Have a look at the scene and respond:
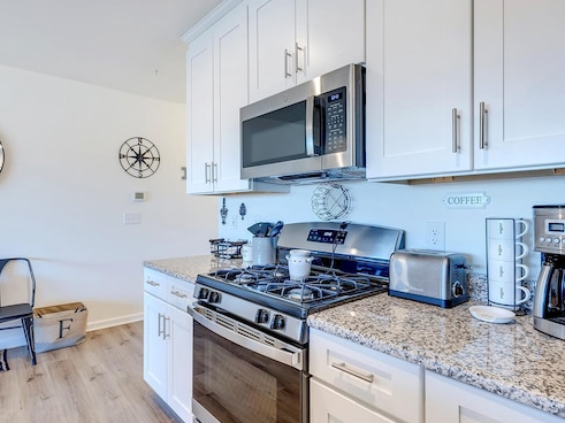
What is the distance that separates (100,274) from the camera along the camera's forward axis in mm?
3536

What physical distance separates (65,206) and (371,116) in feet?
10.5

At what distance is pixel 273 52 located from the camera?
1767 millimetres

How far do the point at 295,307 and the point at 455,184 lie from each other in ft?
2.72

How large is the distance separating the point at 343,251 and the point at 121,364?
2.19 metres

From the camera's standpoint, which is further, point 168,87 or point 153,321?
point 168,87

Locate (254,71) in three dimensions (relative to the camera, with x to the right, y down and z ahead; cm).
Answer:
(-16, -77, 188)

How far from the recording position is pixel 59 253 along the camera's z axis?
129 inches

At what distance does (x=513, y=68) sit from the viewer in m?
1.02

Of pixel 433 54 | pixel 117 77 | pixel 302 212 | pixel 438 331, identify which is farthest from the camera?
pixel 117 77

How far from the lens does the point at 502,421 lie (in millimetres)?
732

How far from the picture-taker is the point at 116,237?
365 cm

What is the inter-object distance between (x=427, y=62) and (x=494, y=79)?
0.23 m

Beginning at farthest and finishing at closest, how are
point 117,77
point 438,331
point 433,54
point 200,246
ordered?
point 200,246
point 117,77
point 433,54
point 438,331

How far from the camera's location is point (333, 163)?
1.40 meters

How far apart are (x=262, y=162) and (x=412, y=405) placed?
1.22m

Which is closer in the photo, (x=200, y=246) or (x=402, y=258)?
(x=402, y=258)

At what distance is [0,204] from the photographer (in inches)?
117

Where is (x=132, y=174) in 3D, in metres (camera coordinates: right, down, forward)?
(-1.69, -0.42, 3.76)

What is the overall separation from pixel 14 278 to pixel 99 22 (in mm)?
2376

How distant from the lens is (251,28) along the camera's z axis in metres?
1.91

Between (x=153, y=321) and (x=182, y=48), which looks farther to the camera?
(x=182, y=48)

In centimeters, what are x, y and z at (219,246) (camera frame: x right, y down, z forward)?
(-45, 25, 239)
